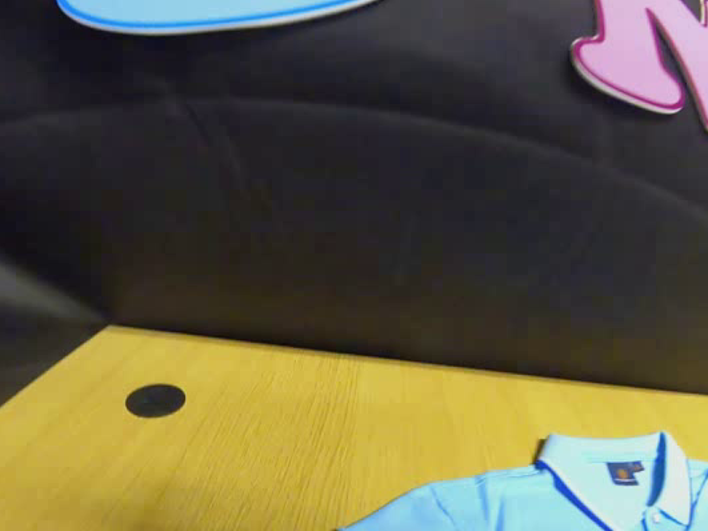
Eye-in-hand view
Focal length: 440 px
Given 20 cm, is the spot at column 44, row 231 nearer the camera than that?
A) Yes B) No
B
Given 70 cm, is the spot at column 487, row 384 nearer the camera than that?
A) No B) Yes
B
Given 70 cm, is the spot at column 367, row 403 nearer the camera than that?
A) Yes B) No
A
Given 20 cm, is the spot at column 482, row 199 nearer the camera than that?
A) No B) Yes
A
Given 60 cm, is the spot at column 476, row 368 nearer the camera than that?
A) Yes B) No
A
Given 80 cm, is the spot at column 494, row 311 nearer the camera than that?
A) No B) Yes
B
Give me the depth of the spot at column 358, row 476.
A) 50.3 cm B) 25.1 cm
B
